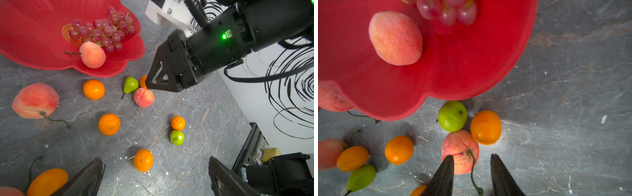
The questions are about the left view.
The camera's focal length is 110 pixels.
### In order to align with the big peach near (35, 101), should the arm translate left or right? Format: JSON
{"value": "left"}

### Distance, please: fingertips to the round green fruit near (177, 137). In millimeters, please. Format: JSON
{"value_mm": 145}

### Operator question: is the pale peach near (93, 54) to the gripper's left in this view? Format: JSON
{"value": true}

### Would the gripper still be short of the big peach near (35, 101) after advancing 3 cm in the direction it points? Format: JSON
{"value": true}

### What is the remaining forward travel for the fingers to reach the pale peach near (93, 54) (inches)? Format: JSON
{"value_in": 5.7}

